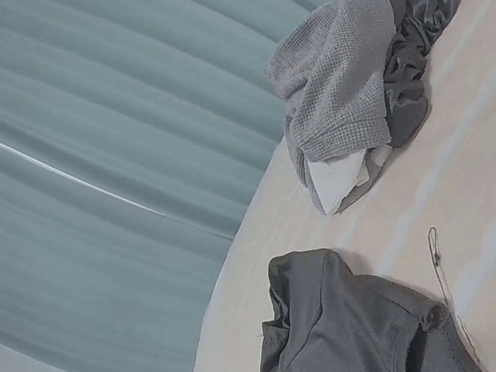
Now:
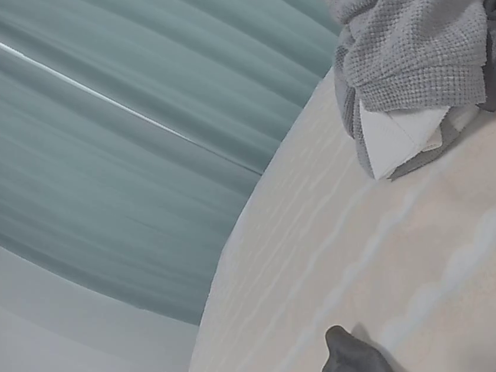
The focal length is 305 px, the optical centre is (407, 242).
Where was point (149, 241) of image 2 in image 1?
[130, 318]
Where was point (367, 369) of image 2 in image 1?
[334, 350]
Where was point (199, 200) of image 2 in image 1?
[175, 272]
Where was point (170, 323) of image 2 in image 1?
out of view
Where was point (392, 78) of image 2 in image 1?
[323, 136]
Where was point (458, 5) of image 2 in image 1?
[364, 75]
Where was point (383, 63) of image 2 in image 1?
[315, 127]
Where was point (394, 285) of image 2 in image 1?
hidden
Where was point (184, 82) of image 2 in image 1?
[150, 159]
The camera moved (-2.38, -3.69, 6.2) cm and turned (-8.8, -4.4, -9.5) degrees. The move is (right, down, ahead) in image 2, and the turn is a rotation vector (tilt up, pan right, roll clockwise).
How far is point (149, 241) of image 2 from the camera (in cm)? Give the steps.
Same point in image 1: (130, 318)
Lens distortion: too large to triangulate
Estimated depth: about 151.9 cm
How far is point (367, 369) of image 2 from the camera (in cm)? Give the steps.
Same point in image 1: (334, 350)
Lens distortion: too large to triangulate
Estimated depth: about 17.3 cm
